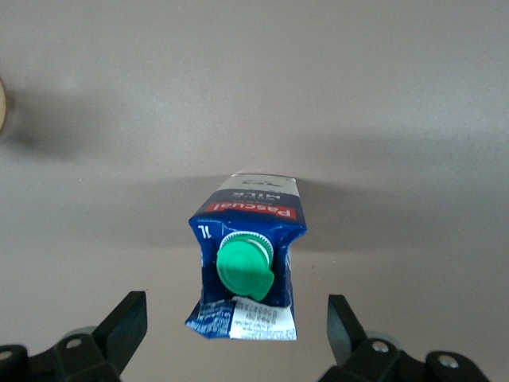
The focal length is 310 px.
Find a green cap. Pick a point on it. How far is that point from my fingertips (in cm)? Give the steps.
Where the fingertips would meet: at (237, 311), depth ≈ 16.4 cm
Green cap: at (246, 252), depth ≈ 16.8 cm
Forward = object depth − fingertip depth = 16.8 − 16.4 = 0.4 cm
Right of the fingertips ≈ 0.5 cm
Down from the fingertips ≈ -3.1 cm
Distance = √(forward² + right² + down²) = √(0.4² + 0.5² + (-3.1)²) = 3.2 cm
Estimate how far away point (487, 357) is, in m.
0.388
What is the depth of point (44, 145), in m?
0.368
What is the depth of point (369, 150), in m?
0.346
